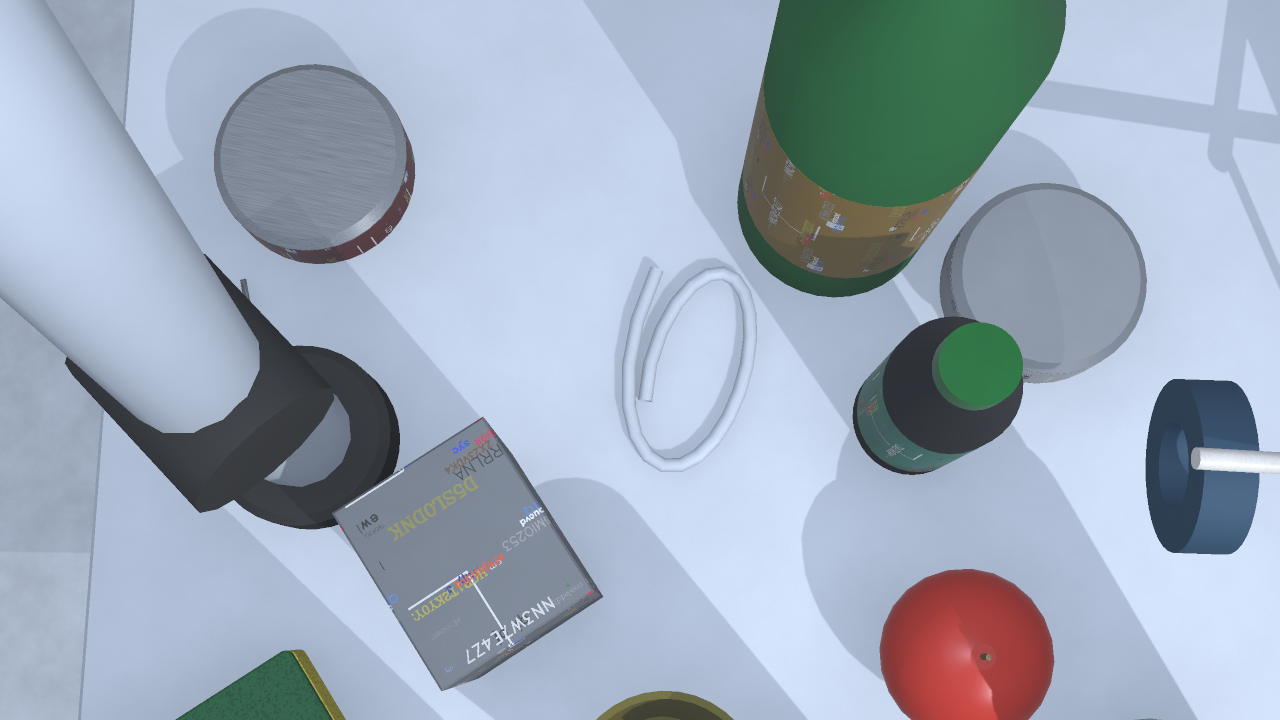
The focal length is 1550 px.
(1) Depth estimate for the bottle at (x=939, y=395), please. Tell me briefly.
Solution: Depth: 22.3 inches.
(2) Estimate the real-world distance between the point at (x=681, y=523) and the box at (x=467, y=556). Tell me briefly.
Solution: The distance is about 6.1 inches.
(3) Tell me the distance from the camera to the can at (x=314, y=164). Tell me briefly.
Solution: It's 26.6 inches away.
